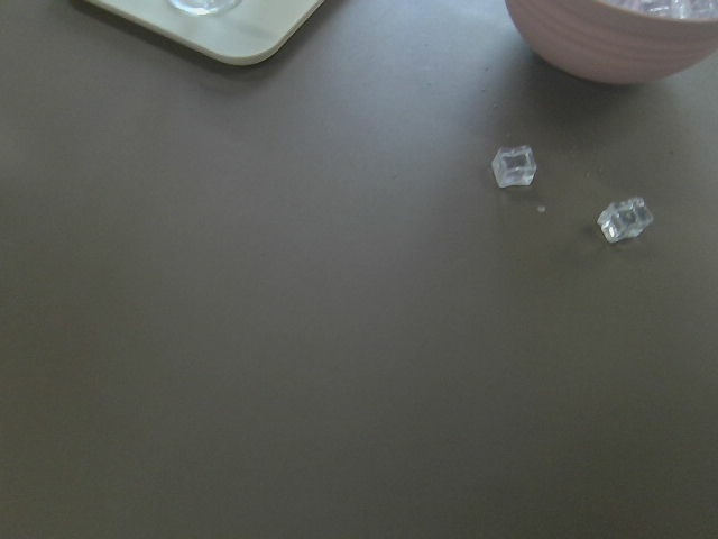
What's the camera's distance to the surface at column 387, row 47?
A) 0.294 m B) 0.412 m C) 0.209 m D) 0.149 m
B) 0.412 m

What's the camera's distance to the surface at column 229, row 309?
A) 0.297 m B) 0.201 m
A) 0.297 m

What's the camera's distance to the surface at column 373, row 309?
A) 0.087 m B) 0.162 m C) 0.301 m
C) 0.301 m

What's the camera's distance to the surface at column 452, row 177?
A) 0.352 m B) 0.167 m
A) 0.352 m

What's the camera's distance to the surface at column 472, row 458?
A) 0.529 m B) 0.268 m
B) 0.268 m

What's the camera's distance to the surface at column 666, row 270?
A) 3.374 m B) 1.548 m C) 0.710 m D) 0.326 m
D) 0.326 m

